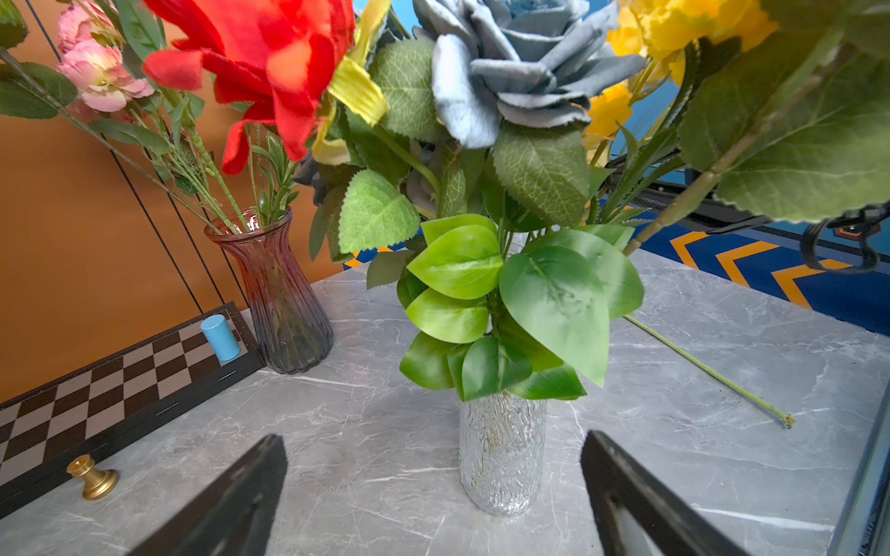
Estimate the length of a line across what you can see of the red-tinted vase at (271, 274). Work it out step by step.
Real span ≈ 22.1 cm
Edges: (243, 213), (315, 365)
Span in pixels = √((315 − 243)² + (365 − 213)²) = 168 px
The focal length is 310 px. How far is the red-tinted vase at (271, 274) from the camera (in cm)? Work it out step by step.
Depth = focal length × real span / span in pixels = 310 × 22.1 / 168 = 40.8 cm
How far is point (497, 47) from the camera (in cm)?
11.5
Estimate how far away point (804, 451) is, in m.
0.320
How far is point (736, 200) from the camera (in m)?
0.125
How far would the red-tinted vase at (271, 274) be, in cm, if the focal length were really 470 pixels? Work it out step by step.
Depth = focal length × real span / span in pixels = 470 × 22.1 / 168 = 61.8 cm
